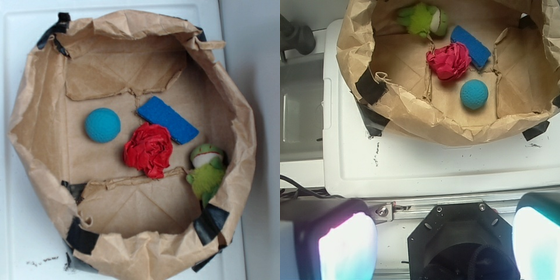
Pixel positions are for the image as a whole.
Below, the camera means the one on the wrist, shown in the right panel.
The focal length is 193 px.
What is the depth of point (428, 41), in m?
0.305
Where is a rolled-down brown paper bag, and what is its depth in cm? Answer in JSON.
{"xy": [433, 125], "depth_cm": 17.4}
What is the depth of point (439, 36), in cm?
30.5
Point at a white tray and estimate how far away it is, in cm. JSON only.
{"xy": [451, 165], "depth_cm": 29.0}
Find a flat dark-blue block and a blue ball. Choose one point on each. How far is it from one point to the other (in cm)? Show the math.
Flat dark-blue block: at (470, 45), depth ~ 28.2 cm
Blue ball: at (474, 94), depth ~ 26.8 cm
Gap across the image ~ 7.8 cm
Depth gap = 28.2 - 26.8 = 1.4 cm
Total distance = sqrt(gap across the image**2 + depth gap**2) = sqrt(7.8**2 + 1.4**2) = 7.9 cm
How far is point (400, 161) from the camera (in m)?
0.293
